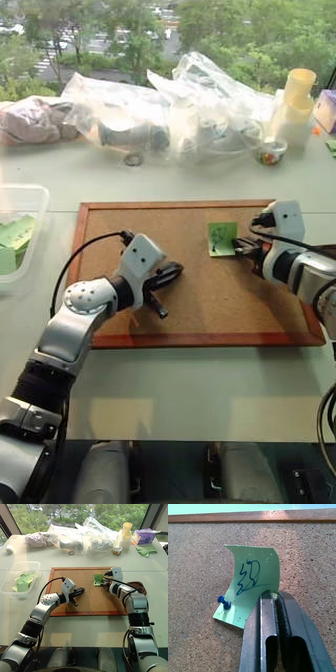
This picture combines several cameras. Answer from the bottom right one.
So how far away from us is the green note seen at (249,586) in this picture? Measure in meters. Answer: It's about 0.116 meters away.
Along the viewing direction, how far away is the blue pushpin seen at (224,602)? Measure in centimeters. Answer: Estimated at 11.4 centimeters.
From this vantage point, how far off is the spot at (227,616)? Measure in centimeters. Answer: Around 11.4 centimeters.
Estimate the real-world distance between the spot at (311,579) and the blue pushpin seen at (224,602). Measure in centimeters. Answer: I get 7.4 centimeters.
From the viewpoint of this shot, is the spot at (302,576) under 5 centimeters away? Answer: No
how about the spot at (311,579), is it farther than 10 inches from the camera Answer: No
